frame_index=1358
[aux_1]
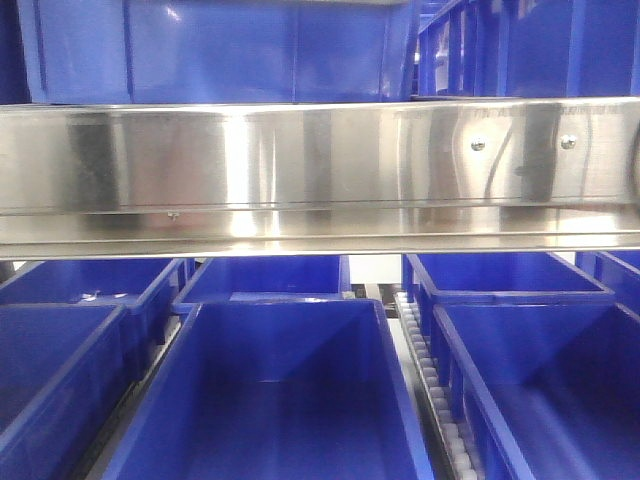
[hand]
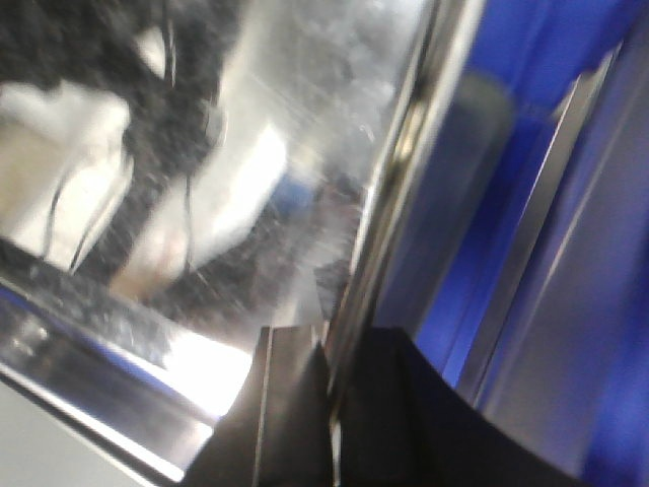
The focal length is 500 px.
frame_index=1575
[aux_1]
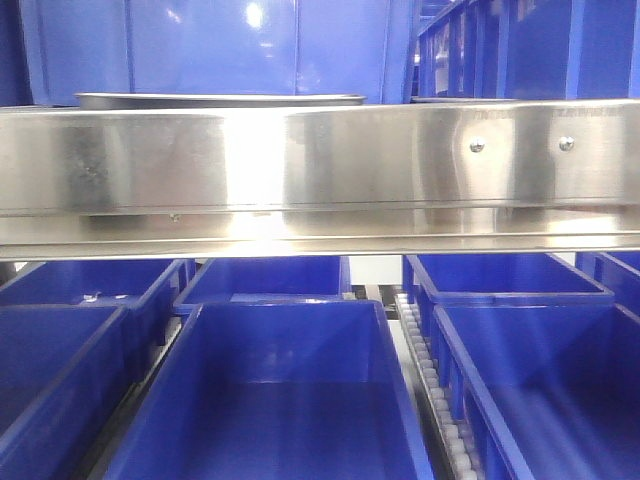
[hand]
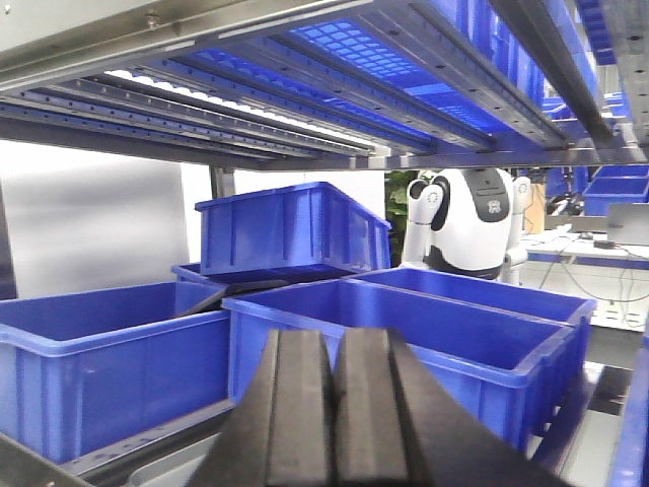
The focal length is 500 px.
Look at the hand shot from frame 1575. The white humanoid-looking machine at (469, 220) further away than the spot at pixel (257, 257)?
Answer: yep
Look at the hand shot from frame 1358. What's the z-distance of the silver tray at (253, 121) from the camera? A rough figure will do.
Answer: Around 7 in.
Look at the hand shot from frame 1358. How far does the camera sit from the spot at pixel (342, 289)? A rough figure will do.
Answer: The depth is 7 in.
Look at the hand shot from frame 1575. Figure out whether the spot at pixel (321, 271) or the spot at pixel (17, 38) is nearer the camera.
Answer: The spot at pixel (17, 38), it seems.
